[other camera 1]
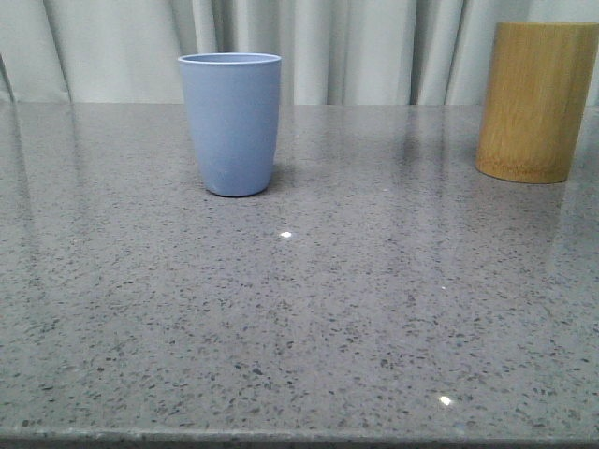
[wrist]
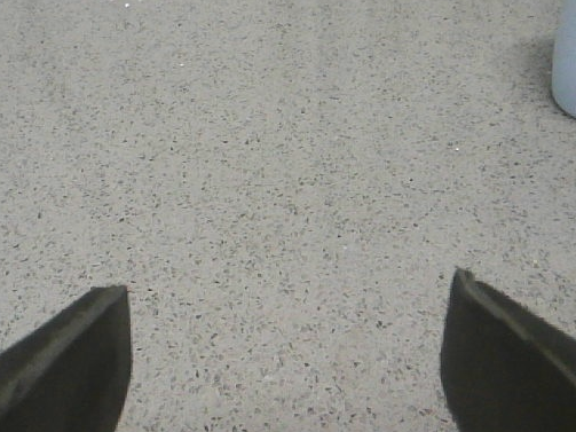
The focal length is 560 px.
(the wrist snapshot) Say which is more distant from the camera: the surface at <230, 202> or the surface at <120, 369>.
the surface at <230, 202>
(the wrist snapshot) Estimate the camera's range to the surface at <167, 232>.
approximately 0.307 m
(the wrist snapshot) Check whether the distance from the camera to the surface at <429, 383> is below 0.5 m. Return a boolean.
true
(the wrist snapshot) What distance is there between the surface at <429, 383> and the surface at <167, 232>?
approximately 0.154 m
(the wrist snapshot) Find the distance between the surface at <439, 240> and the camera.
approximately 0.292 m
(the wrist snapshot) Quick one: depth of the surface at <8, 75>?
approximately 0.409 m
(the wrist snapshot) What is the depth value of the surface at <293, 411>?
approximately 0.243 m
